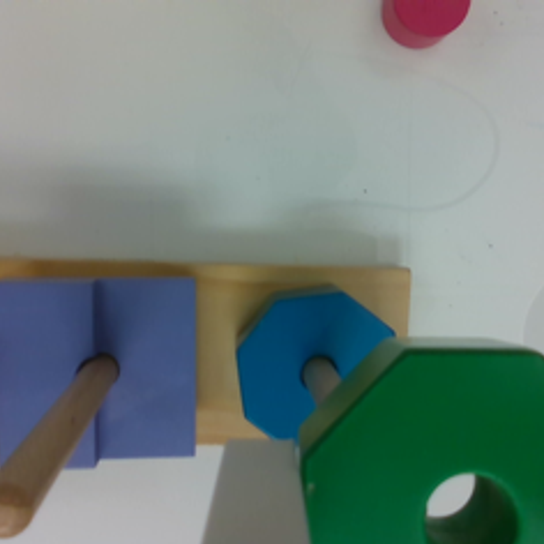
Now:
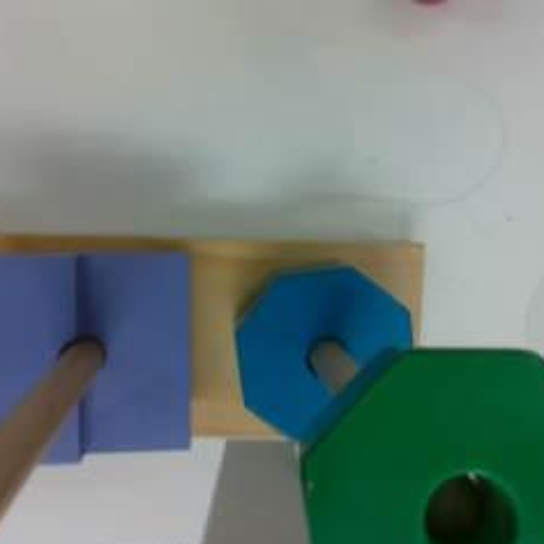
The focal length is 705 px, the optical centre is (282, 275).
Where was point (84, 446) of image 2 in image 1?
[99, 452]
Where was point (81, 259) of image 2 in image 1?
[98, 284]
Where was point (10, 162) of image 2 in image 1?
[33, 193]
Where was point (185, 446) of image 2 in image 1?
[190, 452]
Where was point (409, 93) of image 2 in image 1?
[397, 130]
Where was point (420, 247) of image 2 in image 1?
[407, 272]
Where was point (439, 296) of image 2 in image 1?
[425, 316]
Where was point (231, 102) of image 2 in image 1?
[234, 139]
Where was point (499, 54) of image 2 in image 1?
[480, 94]
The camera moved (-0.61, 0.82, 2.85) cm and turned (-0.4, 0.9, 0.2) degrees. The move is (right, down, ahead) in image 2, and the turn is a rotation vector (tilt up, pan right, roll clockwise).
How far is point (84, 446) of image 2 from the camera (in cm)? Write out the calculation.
Same point in image 1: (99, 452)
Lens distortion: small
Without the rotation = (99, 452) rotated by (0.4, -0.9, -0.2) degrees = (88, 448)
Parallax in x = 88 - 84 = 4 px, too small to triangulate
Estimated depth: about 26.8 cm
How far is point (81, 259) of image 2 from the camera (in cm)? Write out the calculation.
Same point in image 1: (98, 284)
Lens distortion: small
Without the rotation = (98, 284) rotated by (0.4, -0.9, -0.2) degrees = (86, 280)
Parallax in y = 280 - 259 = 21 px
Pixels from centre = 280 - 275 = 5 px
Depth = (focal length * move down - pixels from centre * move ahead) / parallax = (705 * 0.82 - 5 * 2.85) / 21 = (578.1 - 14.25) / 21 = 563.85 / 21 = 26.9 cm
